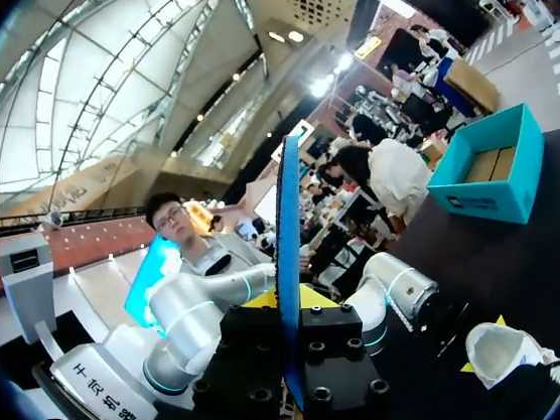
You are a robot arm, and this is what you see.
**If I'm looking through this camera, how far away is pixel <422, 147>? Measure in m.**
2.21

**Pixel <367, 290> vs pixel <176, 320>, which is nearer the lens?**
pixel <176, 320>

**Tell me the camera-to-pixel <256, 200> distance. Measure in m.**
7.18

